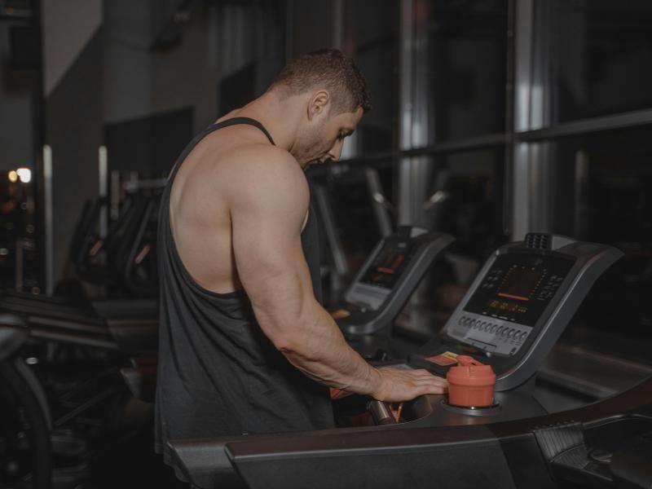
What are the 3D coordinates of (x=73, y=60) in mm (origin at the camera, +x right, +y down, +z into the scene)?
(-2284, -1664, 7695)

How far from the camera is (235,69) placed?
777 cm

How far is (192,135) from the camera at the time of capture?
8219 mm

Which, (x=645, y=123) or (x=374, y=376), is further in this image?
(x=645, y=123)

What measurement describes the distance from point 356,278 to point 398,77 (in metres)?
2.03

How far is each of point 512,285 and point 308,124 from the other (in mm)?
630

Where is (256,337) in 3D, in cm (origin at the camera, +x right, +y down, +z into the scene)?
(-14, 19, 175)

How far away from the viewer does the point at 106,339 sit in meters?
3.54

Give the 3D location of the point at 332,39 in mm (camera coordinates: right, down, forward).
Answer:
(47, -1381, 5727)

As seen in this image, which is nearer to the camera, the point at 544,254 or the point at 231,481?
the point at 231,481

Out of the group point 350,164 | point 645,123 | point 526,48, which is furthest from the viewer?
point 350,164

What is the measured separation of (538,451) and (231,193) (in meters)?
0.74

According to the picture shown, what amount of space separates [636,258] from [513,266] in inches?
76.5

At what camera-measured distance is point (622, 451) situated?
134 centimetres

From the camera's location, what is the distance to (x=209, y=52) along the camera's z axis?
828 cm

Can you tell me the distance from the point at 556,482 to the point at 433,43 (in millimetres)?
3573

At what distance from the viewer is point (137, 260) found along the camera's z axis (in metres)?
5.30

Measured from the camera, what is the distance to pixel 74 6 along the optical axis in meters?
7.71

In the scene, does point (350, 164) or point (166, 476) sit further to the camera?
point (350, 164)

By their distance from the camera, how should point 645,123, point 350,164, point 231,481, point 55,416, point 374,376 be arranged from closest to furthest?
point 231,481 < point 374,376 < point 645,123 < point 55,416 < point 350,164

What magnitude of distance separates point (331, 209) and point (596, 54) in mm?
2255

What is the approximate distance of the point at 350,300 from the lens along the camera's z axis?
9.58 ft

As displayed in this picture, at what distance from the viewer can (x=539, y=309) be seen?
189 cm
